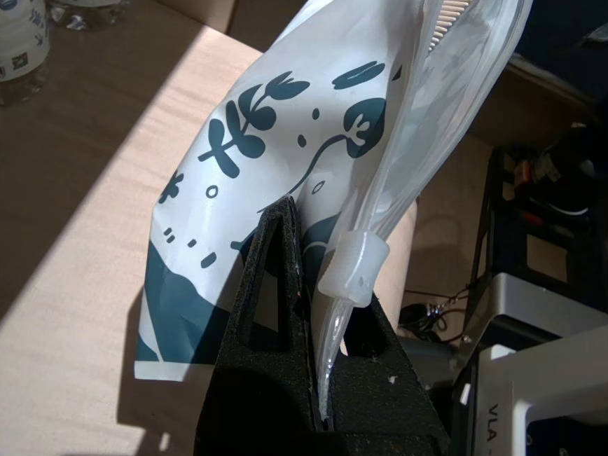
From the viewpoint of this photo, the spot at pixel column 111, row 437 is 8 in away.
From where the picture was taken, the spot at pixel column 86, row 251 is about 9 in away.
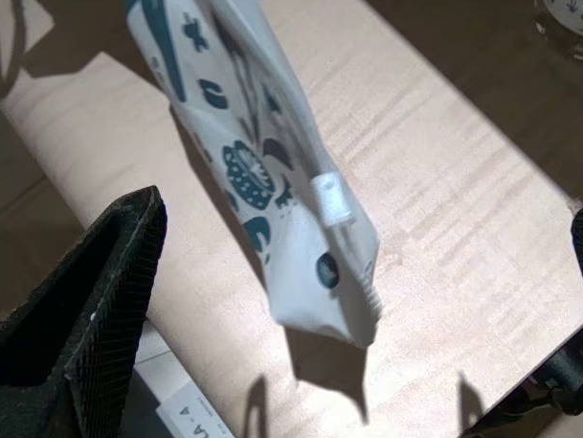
From the viewpoint of this photo, the spot at pixel column 492, row 343 is 11 in away.
From where the picture was taken, the spot at pixel column 414, row 312 is about 12 in away.
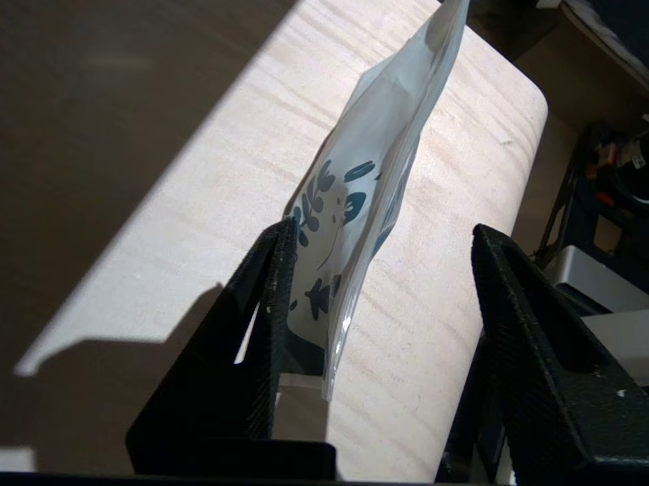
From the viewpoint of this photo, the spot at pixel column 261, row 104 is 9 in away.
From where the picture was taken, the spot at pixel column 600, row 78 is about 51 in away.
